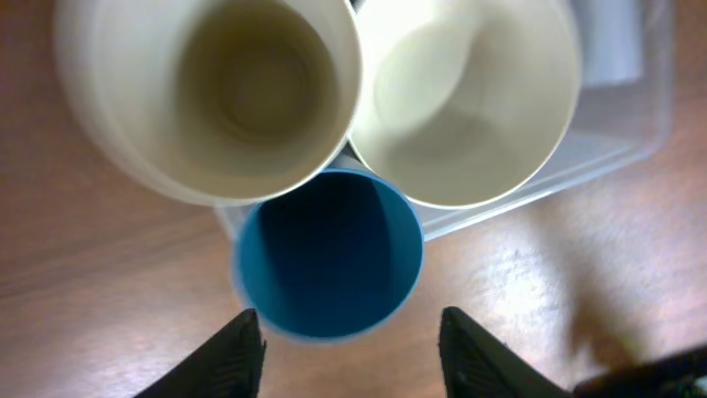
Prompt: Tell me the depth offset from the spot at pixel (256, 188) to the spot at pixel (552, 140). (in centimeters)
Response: 11.5 cm

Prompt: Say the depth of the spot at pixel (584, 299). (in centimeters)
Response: 40.7 cm

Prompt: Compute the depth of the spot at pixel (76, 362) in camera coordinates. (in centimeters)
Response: 34.6 cm

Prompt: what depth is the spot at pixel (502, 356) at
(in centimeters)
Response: 6.7 cm

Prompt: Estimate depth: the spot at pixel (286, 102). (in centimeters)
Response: 28.6 cm

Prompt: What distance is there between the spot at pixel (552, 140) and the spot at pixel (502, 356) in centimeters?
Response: 22.1 cm

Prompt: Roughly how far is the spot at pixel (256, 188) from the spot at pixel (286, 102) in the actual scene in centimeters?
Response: 17.3 cm

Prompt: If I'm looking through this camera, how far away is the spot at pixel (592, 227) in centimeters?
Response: 38.5 cm

